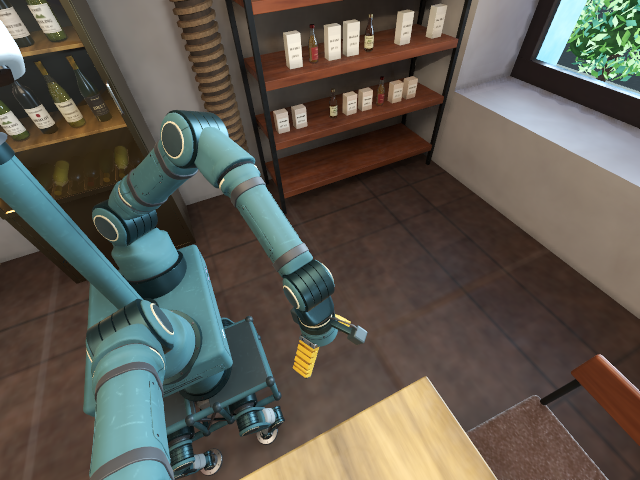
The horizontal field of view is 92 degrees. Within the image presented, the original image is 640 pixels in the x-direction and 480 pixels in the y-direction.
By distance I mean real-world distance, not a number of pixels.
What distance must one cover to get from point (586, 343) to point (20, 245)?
356.7 cm

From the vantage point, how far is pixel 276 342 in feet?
5.564

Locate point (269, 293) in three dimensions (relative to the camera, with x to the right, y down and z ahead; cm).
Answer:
(-31.2, 33.1, 191.0)

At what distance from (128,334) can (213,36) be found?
5.585 ft

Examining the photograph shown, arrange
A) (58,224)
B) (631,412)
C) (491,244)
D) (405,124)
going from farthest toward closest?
(405,124)
(491,244)
(631,412)
(58,224)

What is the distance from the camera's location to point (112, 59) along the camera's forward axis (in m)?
1.618

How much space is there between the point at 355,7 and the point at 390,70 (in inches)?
22.08

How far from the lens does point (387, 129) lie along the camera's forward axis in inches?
109.61

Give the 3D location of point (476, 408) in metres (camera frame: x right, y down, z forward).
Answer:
(0.728, 0.784, 1.437)

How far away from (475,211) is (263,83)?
172.4 cm

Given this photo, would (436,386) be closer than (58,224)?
No

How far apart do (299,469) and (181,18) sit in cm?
195.3

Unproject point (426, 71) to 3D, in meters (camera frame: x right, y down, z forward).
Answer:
(0.853, -1.349, 2.472)

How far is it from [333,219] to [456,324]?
109.1 centimetres

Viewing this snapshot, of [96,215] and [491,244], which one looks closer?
[96,215]

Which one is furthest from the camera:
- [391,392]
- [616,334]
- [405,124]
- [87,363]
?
[405,124]

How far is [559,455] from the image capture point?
0.931 m

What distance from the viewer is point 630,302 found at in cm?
170.3

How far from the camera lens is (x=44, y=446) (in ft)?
4.636

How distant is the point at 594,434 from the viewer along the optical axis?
1.349 meters

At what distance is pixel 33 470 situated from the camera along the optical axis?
1.354m

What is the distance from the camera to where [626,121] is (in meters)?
1.877

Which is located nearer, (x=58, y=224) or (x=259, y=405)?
(x=58, y=224)
